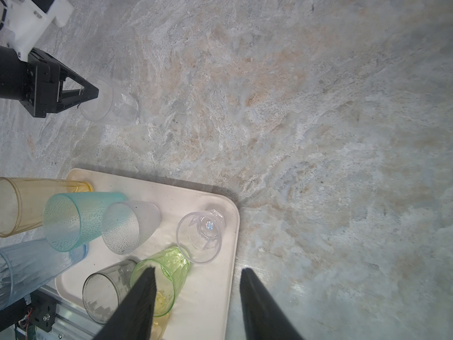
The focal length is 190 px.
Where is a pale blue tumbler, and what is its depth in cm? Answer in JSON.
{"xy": [19, 267], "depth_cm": 29.1}
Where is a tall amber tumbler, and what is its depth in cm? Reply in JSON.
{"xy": [17, 197], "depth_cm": 27.5}
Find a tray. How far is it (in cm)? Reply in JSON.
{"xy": [198, 320], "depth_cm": 33.1}
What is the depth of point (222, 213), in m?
0.319
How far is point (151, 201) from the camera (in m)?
0.366
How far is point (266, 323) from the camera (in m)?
0.062
